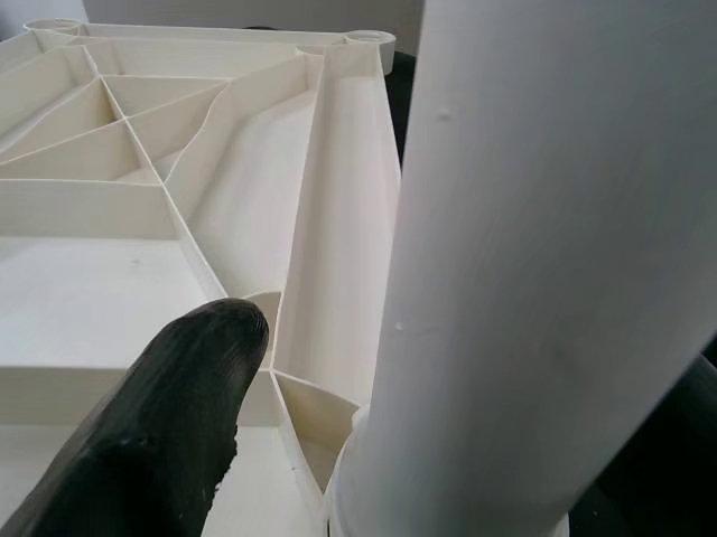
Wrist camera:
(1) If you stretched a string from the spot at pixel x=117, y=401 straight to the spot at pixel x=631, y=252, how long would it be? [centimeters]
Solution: 6.5 centimeters.
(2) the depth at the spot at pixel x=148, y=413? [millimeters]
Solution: 59 millimeters.
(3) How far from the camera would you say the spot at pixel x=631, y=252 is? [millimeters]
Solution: 48 millimeters.
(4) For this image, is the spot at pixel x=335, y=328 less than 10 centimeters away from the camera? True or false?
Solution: False.
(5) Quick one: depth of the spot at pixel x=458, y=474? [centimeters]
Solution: 6.0 centimeters.
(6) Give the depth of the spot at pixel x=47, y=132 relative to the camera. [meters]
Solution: 0.239 meters.
